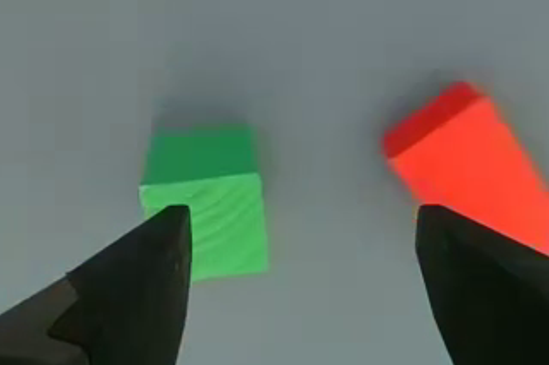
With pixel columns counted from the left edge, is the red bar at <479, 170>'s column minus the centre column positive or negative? positive
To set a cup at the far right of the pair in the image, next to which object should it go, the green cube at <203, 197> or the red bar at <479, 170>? the red bar
